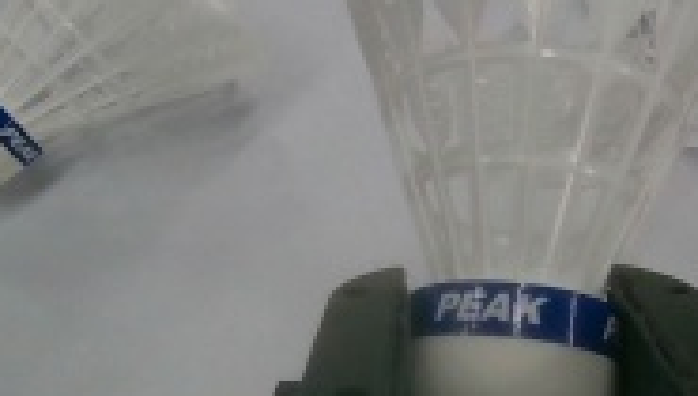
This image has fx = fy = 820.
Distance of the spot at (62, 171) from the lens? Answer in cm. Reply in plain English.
Seen from the camera, the spot at (62, 171) lies at a depth of 22.5 centimetres.
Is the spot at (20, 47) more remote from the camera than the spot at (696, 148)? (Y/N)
N
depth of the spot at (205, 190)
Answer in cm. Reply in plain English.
The scene depth at the spot at (205, 190) is 23.1 centimetres.
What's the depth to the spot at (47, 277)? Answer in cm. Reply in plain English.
The distance from the camera to the spot at (47, 277) is 21.1 centimetres.
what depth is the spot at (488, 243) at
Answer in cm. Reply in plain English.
In camera coordinates, the spot at (488, 243) has a depth of 8.2 centimetres.
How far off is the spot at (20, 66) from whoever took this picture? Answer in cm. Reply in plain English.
The scene depth at the spot at (20, 66) is 20.3 centimetres.
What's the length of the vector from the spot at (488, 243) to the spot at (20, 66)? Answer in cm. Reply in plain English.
The distance from the spot at (488, 243) to the spot at (20, 66) is 15.5 centimetres.
